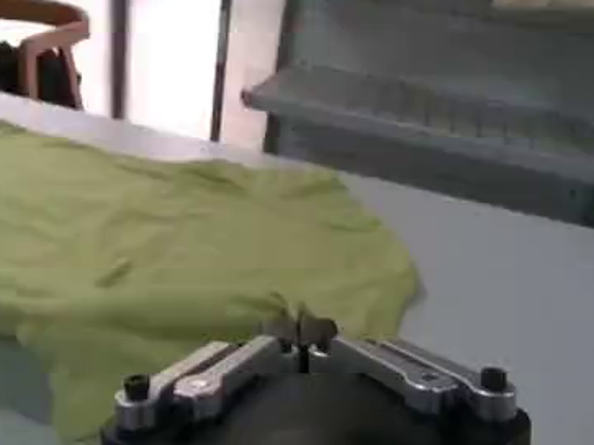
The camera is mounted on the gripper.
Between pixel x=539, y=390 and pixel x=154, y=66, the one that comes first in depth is pixel x=539, y=390.
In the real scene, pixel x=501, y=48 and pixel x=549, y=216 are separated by 1.5 ft, point to point.
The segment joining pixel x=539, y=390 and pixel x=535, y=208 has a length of 4.1 ft.
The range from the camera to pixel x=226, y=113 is 5.8 ft.
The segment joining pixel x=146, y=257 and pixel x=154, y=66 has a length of 5.4 ft.
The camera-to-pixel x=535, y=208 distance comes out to 4.9 ft.
